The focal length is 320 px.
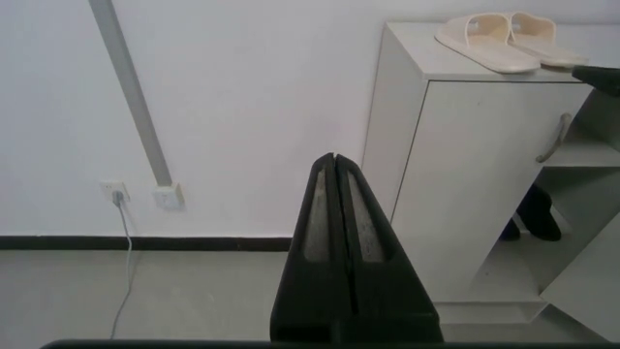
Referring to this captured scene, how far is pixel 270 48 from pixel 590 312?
2.959 ft

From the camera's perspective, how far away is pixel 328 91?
0.68 metres

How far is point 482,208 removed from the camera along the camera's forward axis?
22.73 inches

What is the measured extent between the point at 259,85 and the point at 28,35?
1.437 ft

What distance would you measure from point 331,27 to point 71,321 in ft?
3.17

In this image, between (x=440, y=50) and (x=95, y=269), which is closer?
(x=440, y=50)

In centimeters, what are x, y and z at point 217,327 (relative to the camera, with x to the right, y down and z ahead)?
(-23.7, 39.1, 82.3)

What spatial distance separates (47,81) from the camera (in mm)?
644

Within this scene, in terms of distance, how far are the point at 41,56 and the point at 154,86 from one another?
212 mm

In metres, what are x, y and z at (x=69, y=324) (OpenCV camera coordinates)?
(-0.622, 0.381, 0.813)

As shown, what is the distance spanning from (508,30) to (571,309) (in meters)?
0.67

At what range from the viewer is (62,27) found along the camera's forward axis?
1.923ft

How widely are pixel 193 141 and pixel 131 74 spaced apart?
18.5cm

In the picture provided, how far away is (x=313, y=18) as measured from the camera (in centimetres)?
60.2

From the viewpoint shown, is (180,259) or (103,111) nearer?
(103,111)

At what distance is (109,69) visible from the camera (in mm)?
631

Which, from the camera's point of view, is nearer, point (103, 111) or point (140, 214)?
point (103, 111)

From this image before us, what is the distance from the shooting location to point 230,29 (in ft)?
1.98

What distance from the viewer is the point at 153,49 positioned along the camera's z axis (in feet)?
2.03

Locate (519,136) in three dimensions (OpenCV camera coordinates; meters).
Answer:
(0.325, -0.064, 0.479)

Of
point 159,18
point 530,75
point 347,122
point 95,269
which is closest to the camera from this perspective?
point 530,75

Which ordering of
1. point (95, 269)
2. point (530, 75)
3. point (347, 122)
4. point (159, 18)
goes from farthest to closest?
point (95, 269)
point (347, 122)
point (159, 18)
point (530, 75)

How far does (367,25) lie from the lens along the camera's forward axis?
61.2cm
